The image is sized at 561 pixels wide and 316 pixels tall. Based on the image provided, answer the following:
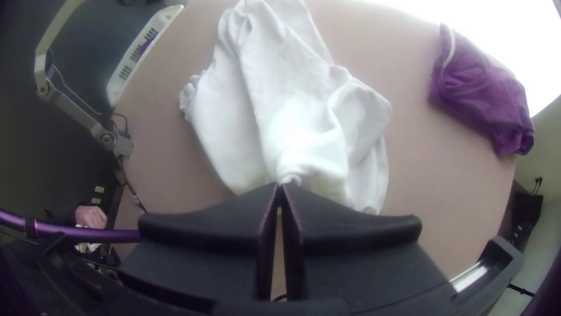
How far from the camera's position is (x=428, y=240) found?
0.790 ft

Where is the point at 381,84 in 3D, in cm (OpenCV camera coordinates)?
(18.4, -12.8, 31.3)

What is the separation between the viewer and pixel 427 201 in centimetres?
25.5

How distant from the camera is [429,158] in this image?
0.265 meters

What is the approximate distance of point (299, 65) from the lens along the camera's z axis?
342mm

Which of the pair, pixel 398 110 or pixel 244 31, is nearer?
pixel 398 110

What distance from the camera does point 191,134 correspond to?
0.428m

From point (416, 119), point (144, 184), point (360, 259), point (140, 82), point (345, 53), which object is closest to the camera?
point (360, 259)

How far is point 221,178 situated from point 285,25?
0.349 m

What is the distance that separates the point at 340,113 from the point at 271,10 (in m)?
0.333

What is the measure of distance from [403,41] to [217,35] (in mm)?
474

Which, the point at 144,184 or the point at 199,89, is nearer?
the point at 199,89

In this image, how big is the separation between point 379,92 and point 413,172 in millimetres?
151

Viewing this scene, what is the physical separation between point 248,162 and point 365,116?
199mm

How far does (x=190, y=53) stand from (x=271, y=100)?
377mm

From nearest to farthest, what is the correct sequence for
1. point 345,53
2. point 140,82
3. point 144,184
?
1. point 345,53
2. point 144,184
3. point 140,82

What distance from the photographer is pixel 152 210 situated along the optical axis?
0.429 m

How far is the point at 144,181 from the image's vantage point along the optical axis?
0.459 m

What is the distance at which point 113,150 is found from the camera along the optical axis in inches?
18.05

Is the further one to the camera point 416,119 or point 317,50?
point 317,50

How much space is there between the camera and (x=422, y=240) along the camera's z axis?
24.5cm

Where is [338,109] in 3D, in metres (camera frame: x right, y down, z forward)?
(0.083, -0.068, 0.269)

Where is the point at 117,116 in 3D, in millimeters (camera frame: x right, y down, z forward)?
(-660, -144, 599)
